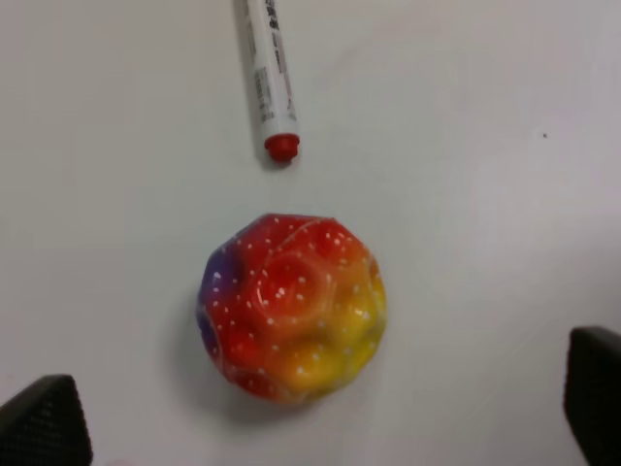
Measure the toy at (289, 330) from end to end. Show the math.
Real size ≈ 5.8 cm
Endpoints: (283, 402), (300, 216)
Apparent size = √((300 - 283)² + (402 - 216)²) = 187 px
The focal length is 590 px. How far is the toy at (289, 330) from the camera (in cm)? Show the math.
Depth = focal length × real size / apparent size = 590 × 5.8 / 187 = 18.3 cm
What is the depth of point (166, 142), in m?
0.256
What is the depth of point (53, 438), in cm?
10.1
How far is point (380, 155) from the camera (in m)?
0.255
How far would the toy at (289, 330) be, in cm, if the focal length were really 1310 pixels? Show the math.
Depth = focal length × real size / apparent size = 1310 × 5.8 / 187 = 40.6 cm
